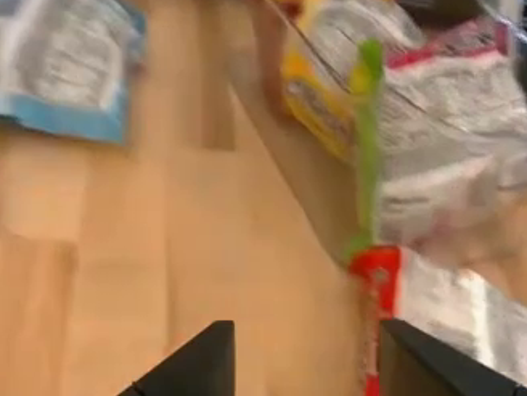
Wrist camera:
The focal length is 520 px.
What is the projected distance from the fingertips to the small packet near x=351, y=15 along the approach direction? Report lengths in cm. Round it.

23 cm.

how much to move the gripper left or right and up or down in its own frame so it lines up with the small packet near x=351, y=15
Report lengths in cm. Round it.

Right 4 cm / up 8 cm.

